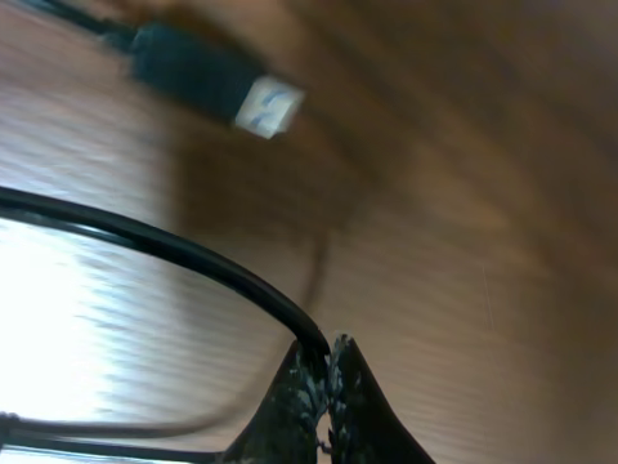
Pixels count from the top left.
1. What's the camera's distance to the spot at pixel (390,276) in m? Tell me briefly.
I'd estimate 0.14 m.
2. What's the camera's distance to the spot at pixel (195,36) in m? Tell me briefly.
I'd estimate 0.10 m.
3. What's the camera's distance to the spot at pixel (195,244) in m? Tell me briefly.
I'd estimate 0.12 m.
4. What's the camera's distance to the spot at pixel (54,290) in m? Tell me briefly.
I'd estimate 0.11 m.
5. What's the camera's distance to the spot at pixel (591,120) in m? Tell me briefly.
I'd estimate 0.15 m.
